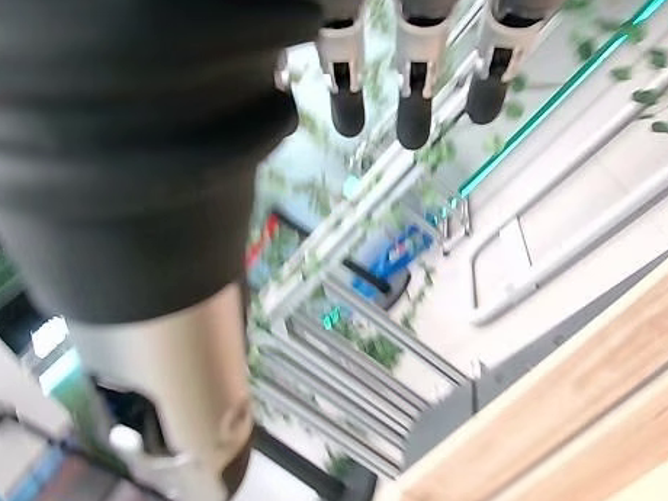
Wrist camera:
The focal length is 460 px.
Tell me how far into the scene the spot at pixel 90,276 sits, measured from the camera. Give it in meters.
~0.100 m.

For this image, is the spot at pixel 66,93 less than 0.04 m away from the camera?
No.

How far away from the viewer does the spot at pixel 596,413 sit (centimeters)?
~34.9 cm.

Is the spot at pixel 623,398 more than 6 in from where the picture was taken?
Yes.

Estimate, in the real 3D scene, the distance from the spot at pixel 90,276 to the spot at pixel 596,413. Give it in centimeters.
~37.5 cm.

